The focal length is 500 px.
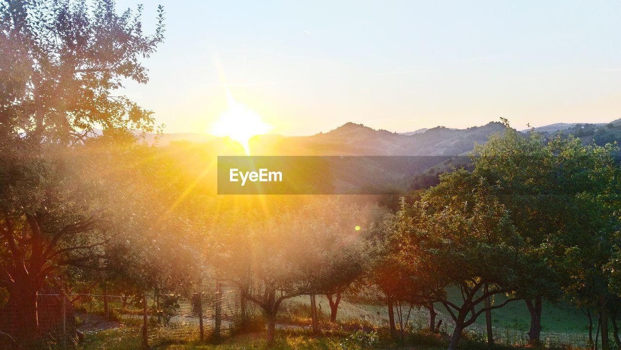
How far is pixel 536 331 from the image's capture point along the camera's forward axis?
23.8 metres

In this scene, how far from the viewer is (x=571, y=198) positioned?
22500 millimetres

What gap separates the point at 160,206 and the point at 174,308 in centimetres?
585

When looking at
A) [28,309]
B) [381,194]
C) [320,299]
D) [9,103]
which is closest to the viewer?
[9,103]

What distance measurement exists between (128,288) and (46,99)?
6281mm

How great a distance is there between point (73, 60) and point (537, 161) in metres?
21.7

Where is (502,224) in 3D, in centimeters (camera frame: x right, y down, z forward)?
(630, 163, 1653)

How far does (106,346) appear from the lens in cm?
1766

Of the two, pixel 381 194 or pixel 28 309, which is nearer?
pixel 28 309

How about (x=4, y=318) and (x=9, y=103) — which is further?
(x=4, y=318)

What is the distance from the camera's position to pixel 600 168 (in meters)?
24.9

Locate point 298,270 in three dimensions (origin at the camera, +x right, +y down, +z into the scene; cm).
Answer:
(-49, 390, 2067)

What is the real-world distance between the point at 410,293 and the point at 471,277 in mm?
2926

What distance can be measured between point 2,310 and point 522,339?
21.5 m

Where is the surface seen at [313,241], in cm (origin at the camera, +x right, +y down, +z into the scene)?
(13, 281, 2130)

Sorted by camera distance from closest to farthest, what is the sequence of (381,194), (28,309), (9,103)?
(9,103) < (28,309) < (381,194)

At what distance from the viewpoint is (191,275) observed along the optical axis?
628 inches

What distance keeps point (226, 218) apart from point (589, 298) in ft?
68.4

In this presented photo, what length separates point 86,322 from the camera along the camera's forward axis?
2408cm

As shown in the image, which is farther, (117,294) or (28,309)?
(117,294)

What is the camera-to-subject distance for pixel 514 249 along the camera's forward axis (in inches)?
639

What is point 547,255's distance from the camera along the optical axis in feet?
55.0

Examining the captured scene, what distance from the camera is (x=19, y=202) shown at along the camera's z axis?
1205cm
